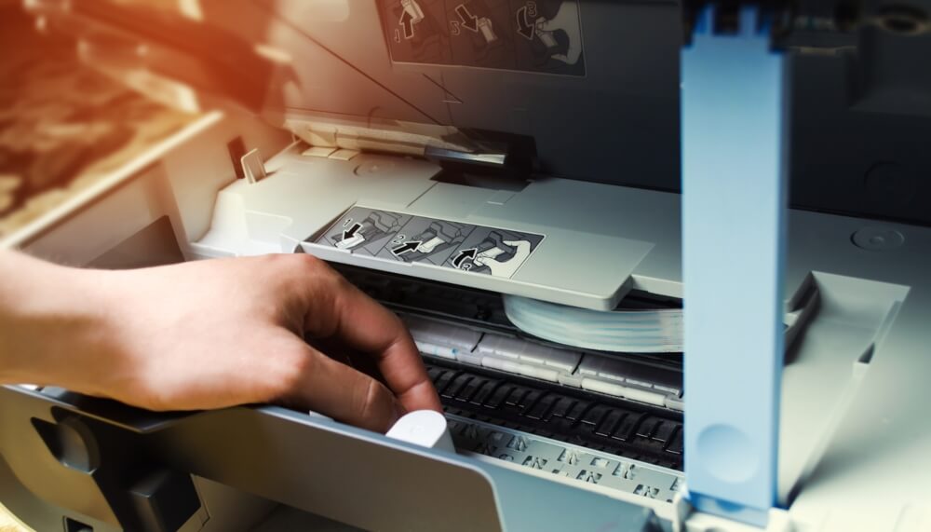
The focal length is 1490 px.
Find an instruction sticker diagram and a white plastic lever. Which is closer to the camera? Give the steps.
Instruction sticker diagram: pixel (430, 241), depth ≈ 82.6 cm
White plastic lever: pixel (424, 430), depth ≈ 71.7 cm
Depths: 71.7 < 82.6
Closer: white plastic lever
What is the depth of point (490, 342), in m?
0.841
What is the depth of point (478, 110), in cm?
84.6
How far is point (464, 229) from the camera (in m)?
0.833
